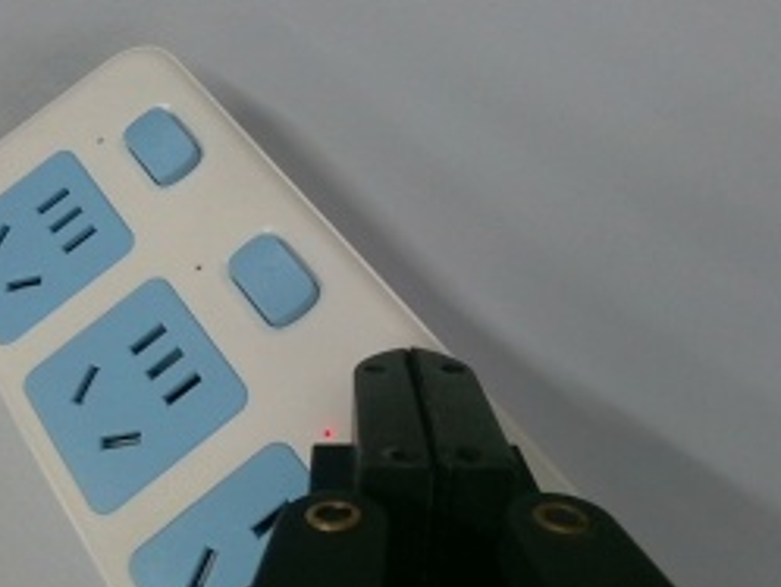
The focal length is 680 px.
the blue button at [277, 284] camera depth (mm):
125
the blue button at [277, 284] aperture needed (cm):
1.1
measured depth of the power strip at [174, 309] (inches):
5.0
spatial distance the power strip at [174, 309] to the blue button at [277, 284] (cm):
2.0
